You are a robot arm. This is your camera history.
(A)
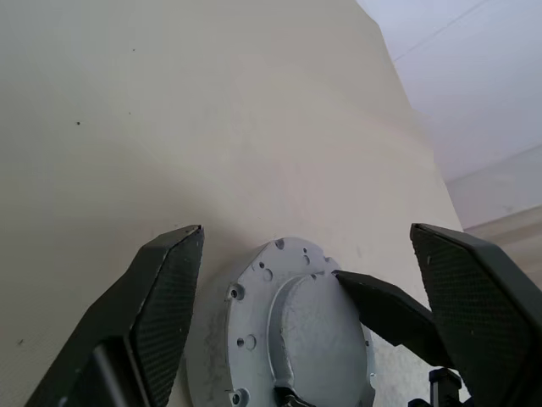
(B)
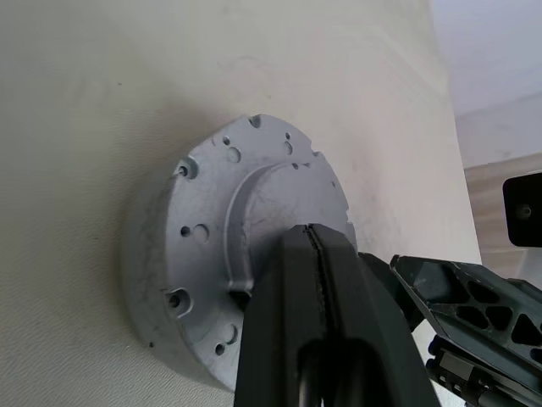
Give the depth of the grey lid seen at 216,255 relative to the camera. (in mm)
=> 92 mm
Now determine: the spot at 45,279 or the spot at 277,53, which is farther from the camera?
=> the spot at 277,53
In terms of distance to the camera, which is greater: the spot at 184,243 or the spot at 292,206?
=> the spot at 292,206
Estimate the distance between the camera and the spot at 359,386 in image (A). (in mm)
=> 143 mm
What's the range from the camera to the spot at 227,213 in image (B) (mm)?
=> 98 mm
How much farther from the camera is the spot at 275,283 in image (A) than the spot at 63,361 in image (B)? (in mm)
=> 39 mm
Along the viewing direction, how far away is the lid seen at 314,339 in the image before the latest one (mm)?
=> 130 mm
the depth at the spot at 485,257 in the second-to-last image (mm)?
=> 71 mm
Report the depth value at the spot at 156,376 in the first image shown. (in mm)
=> 66 mm
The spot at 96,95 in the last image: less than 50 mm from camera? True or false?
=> false
